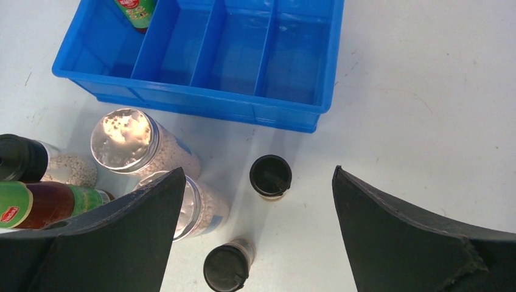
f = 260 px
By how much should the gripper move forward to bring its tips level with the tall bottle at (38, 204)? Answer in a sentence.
The along-axis distance from the fingertips to the tall bottle at (38, 204) works out to 3.0 cm.

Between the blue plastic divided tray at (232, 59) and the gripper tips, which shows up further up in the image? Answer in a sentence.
In the image, the blue plastic divided tray at (232, 59) appears further up.

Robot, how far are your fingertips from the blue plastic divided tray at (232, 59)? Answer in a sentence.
The straight-line distance between the gripper tips and the blue plastic divided tray at (232, 59) is 30.1 cm.

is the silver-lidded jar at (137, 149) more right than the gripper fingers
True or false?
false

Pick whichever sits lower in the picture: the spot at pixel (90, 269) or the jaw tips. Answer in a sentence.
The spot at pixel (90, 269) is lower in the picture.

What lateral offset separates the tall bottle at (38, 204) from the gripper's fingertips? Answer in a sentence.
Compared with the fingertips, the tall bottle at (38, 204) sits off to the side by 20.7 cm to the left.

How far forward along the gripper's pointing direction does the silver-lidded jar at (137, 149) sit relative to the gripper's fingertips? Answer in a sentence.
In the gripper's forward direction, the gap from the tips to the silver-lidded jar at (137, 149) measures 5.7 cm.

